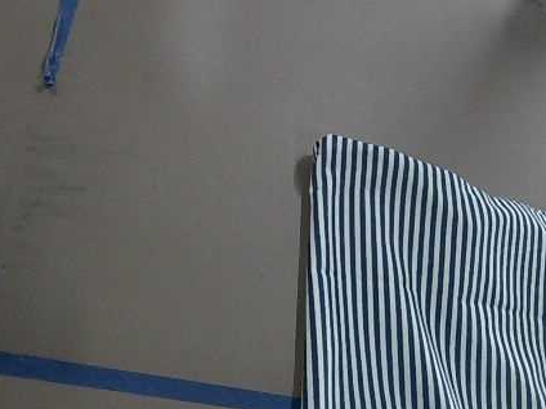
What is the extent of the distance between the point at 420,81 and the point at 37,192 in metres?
0.28

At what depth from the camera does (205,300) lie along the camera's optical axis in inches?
12.08

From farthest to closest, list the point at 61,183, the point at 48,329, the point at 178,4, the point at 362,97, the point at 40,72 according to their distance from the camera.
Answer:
the point at 362,97
the point at 178,4
the point at 40,72
the point at 61,183
the point at 48,329

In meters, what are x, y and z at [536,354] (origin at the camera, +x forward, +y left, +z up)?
(0.370, -0.163, -0.093)

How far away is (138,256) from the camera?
304mm

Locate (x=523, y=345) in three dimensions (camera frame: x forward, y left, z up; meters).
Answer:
(0.368, -0.154, -0.087)

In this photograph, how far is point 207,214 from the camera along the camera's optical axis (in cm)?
33.0

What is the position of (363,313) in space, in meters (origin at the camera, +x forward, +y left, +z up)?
(0.334, -0.051, -0.061)

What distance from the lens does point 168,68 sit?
36.3 cm

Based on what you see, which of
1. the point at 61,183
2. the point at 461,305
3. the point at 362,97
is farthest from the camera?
the point at 362,97

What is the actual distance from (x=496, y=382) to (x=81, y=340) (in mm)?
233

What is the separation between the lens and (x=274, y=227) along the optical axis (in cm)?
34.2

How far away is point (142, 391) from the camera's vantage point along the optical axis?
0.28 meters

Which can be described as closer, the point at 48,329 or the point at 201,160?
the point at 48,329

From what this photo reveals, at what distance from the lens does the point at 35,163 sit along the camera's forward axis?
12.01 inches

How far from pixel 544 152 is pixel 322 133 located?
0.19m

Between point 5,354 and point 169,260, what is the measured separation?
0.292 ft

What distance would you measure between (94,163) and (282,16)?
7.08 inches

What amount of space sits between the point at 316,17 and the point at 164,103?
5.67 inches

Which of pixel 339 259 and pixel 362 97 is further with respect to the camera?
pixel 362 97

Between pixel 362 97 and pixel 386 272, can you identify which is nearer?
pixel 386 272

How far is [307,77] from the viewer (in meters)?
0.40

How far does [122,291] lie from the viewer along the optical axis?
0.961 ft
